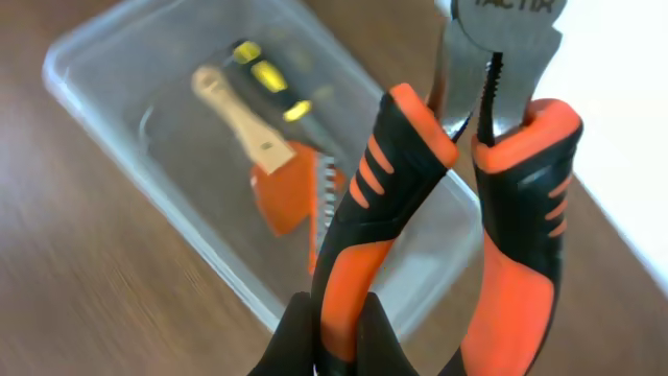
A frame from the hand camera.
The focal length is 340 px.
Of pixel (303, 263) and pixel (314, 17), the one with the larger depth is pixel (314, 17).
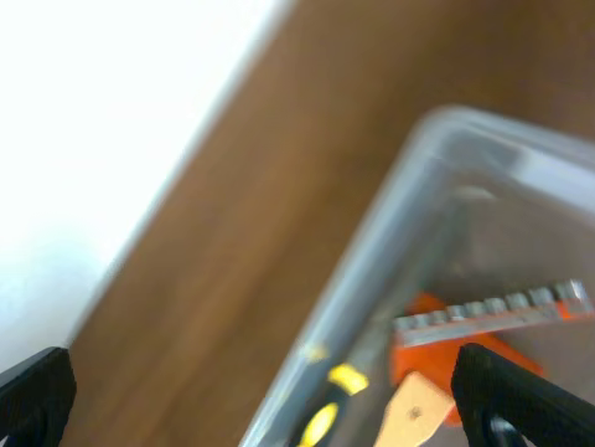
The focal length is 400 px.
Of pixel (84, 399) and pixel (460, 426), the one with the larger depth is pixel (84, 399).
